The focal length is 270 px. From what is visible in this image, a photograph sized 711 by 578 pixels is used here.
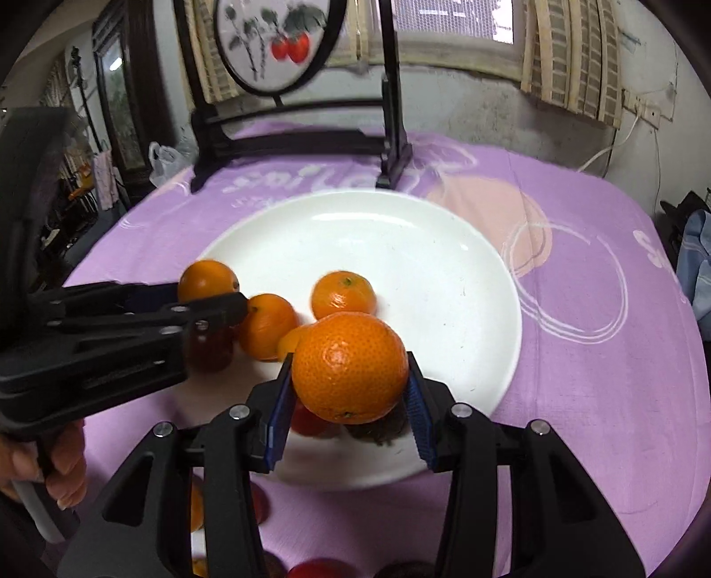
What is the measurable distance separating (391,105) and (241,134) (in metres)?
0.388

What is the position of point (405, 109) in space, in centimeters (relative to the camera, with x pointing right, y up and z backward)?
(18.1, 62.1, -77.8)

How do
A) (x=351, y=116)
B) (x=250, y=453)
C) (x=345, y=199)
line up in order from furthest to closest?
(x=351, y=116) > (x=345, y=199) > (x=250, y=453)

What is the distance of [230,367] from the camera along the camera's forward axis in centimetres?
17.3

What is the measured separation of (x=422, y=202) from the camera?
0.784 feet

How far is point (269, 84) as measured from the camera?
0.977 ft

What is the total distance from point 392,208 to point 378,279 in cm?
7.8

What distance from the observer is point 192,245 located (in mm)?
281

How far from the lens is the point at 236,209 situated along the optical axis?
31.5cm

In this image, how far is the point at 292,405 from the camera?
0.311 feet

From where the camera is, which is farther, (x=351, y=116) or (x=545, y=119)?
(x=351, y=116)

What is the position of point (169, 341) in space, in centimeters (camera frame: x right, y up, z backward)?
(-6.0, -1.7, -7.4)

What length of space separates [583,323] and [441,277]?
13.1cm

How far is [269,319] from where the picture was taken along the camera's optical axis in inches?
6.28

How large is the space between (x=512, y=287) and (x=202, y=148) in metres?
0.508

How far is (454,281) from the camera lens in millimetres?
206

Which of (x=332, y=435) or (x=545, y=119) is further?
(x=545, y=119)

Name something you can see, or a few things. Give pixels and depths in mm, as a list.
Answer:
- pebbled tangerine [349, 366]: 85 mm
